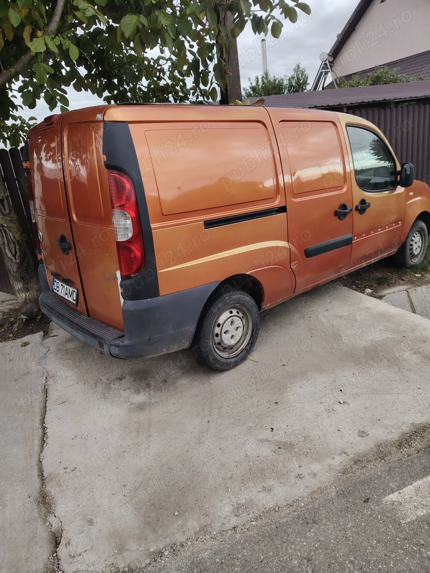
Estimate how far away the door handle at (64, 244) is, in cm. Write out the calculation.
Edges: (57, 239), (68, 253)
True size ≈ 12.7 cm
Size in pixels = √((68 - 57)² + (253 - 239)²) = 18 px
Focal length ≈ 400 px
Depth = focal length × true size / size in pixels = 400 × 12.7 / 18 = 282.2 cm
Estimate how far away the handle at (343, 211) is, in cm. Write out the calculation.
Edges: (345, 203), (335, 216)
True size ≈ 13.9 cm
Size in pixels = √((345 - 335)² + (216 - 203)²) = 16 px
Depth = focal length × true size / size in pixels = 400 × 13.9 / 16 = 347.5 cm
